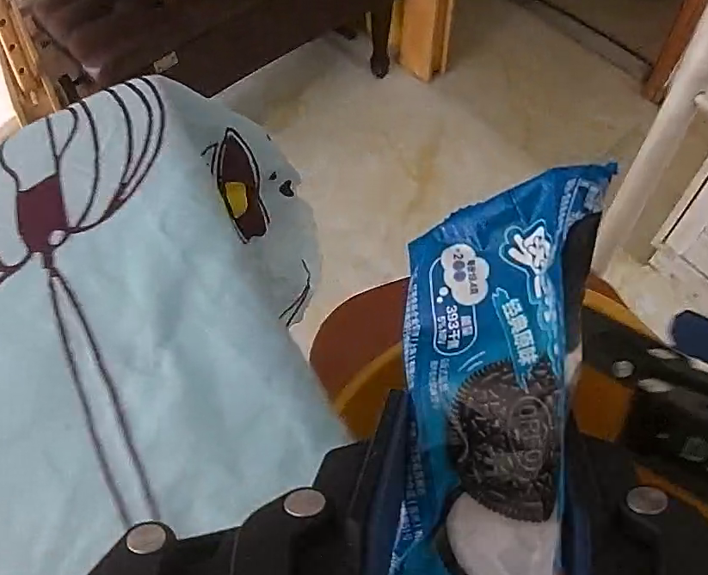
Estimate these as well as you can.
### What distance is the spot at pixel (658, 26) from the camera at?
1.571 m

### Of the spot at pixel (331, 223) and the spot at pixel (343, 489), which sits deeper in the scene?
the spot at pixel (331, 223)

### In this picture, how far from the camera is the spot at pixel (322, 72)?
1.422 m

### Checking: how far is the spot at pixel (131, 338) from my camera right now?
0.177 m

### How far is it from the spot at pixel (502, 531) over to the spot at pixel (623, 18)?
2.044 m

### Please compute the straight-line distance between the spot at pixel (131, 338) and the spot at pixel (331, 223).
0.987 m

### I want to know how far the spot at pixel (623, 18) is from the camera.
1.578 m

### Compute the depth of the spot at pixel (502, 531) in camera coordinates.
0.085 m

